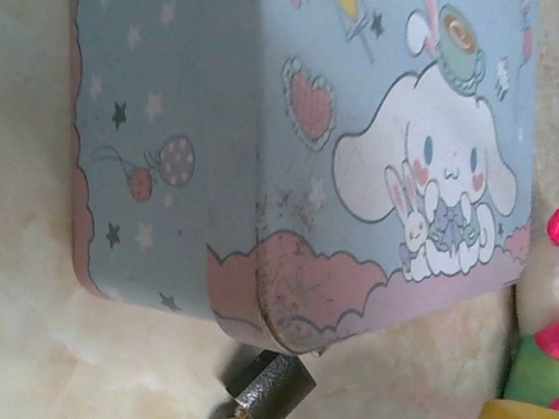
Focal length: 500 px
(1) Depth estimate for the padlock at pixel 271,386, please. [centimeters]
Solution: 18.8 cm
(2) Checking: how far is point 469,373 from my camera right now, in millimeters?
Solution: 387 mm
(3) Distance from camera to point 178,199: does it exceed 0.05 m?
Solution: yes
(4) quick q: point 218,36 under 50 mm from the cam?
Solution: no
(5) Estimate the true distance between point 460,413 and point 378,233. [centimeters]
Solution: 30.7 cm
